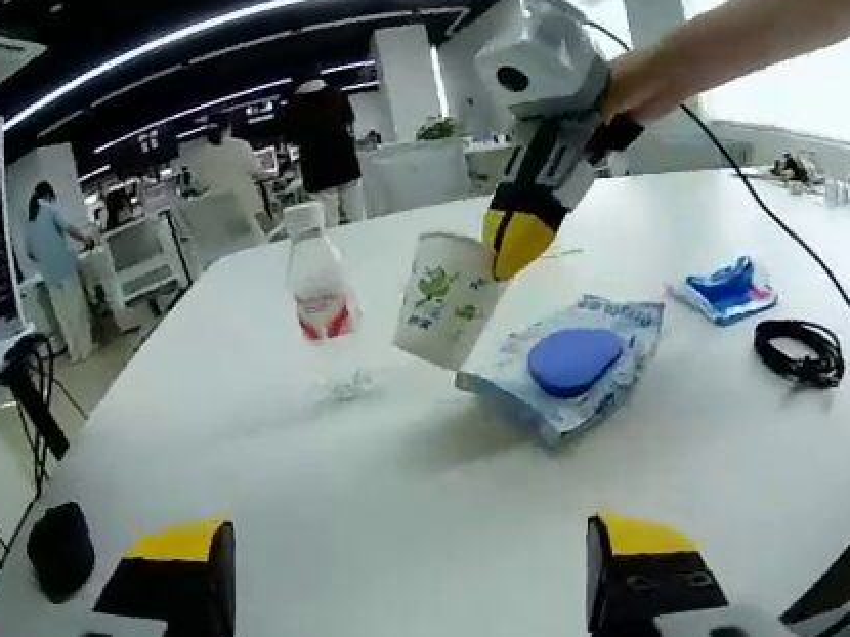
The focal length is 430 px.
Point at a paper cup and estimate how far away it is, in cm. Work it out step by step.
Location: (449, 298)
Opposite edges: (428, 362), (470, 237)
Apparent size = √((470 - 428)² + (362 - 237)²) = 132 px
Real size ≈ 8.8 cm
Distance = focal length × real size / apparent size = 430 × 8.8 / 132 = 28.7 cm
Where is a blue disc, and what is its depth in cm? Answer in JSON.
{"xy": [572, 357], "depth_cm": 36.5}
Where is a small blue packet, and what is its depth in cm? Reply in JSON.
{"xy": [554, 418], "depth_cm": 29.9}
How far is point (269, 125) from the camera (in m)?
3.14
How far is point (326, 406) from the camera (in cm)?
39.1
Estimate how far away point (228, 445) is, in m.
0.36
